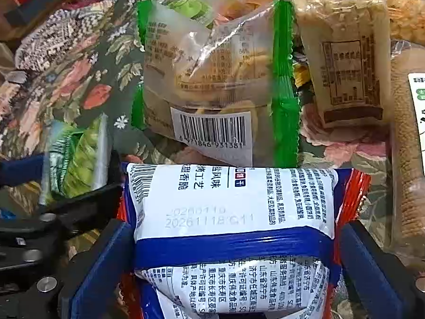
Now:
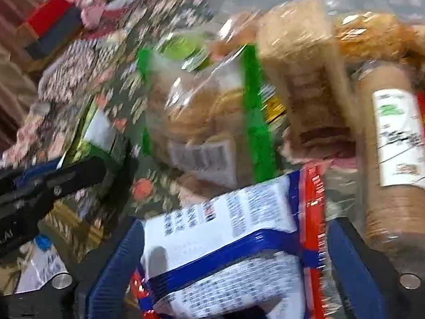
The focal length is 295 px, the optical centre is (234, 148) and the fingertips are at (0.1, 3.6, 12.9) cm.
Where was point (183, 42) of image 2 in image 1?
[187, 2]
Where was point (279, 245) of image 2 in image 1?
[320, 253]
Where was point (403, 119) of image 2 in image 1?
out of view
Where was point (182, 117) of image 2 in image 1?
[195, 77]
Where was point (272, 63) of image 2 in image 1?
[312, 23]
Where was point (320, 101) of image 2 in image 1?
[356, 76]
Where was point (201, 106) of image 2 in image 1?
[220, 66]
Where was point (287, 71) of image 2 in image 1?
[328, 34]
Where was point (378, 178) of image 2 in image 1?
[421, 168]
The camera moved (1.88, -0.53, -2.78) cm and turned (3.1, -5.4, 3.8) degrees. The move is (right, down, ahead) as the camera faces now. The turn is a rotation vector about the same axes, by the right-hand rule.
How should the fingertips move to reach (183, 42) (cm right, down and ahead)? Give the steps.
Match in image 1: (187, 2)
Lens distortion: too large to triangulate
Depth by eye: about 23.7 cm
Right of the camera: about -4.3 cm
Down from the camera: about -9.1 cm
Offset = (right, down, depth) - fingertips = (-4.3, -9.1, 23.7) - (0.1, 3.6, 12.9) = (-4.4, -12.7, 10.8) cm
Between the fingers? no
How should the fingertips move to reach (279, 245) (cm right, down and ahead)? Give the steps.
Match in image 1: (320, 253)
Lens distortion: large, but it has little effect on this depth
Corrected for the turn = (320, 253) rotated by (-3.1, 5.4, -3.8) degrees = (361, 268)
Parallax in x = 361 - 279 = 82 px
Pixels from centre = 361 - 234 = 127 px
Depth = (focal length * move right - pixels from centre * move ahead) / parallax = (295 * 1.88 - 127 * (-2.78)) / 82 = (554.6 - (-353.06)) / 82 = 907.66 / 82 = 11.1 cm
Right of the camera: about 1.8 cm
Down from the camera: about 3.8 cm
Offset = (right, down, depth) - fingertips = (1.8, 3.8, 11.1) - (0.1, 3.6, 12.9) = (1.7, 0.2, -1.8) cm
Between the fingers? yes
